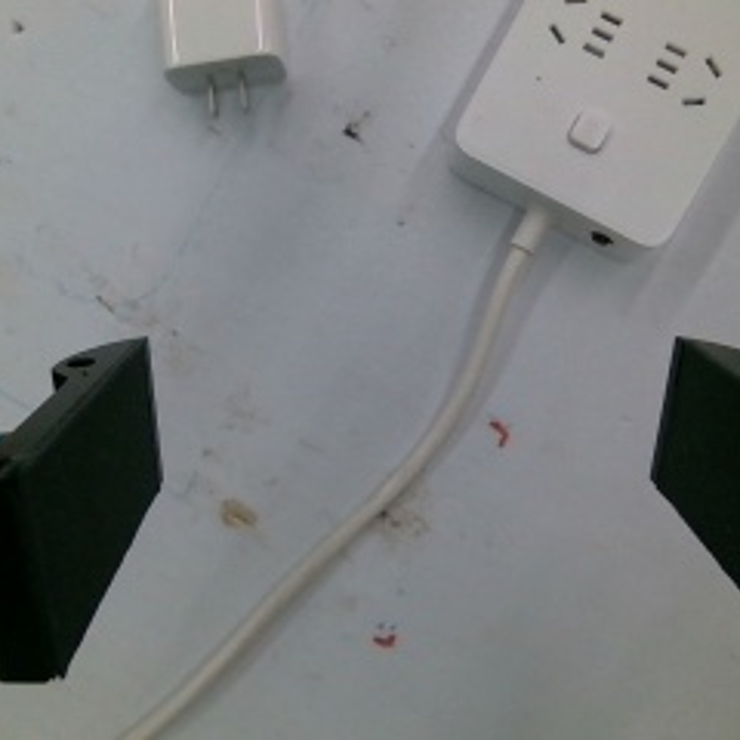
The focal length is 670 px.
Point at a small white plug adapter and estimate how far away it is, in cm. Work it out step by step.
Position in the image: (223, 35)
Edges: (164, 58), (282, 58)
Span in the image = 282 − 164 = 118 px
Actual span ≈ 4.4 cm
Distance = focal length × actual span / span in the image = 670 × 4.4 / 118 = 25.0 cm
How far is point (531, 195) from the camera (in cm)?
24.4
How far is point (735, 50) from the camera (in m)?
0.235
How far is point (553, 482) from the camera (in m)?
0.264
